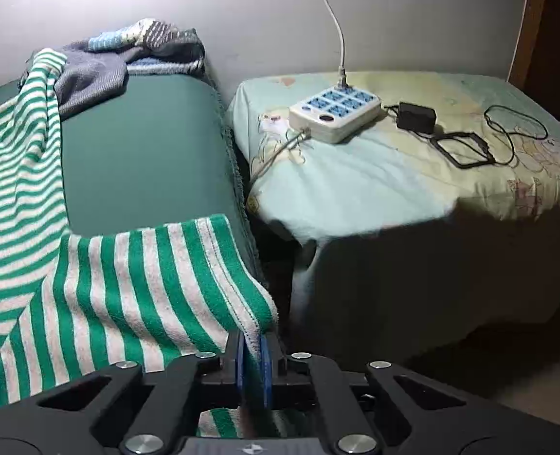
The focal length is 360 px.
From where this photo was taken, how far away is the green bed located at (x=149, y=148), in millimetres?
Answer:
319 mm, roughly.
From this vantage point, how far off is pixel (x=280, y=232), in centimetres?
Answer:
Looks like 45.5 cm.
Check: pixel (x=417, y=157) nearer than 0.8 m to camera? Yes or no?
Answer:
yes
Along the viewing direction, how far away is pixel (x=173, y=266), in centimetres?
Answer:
It's roughly 21.0 cm from the lens.
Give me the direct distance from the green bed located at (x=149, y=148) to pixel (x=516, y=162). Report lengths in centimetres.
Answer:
approx 59.4 cm
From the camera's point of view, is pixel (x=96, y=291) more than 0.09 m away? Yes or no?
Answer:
yes
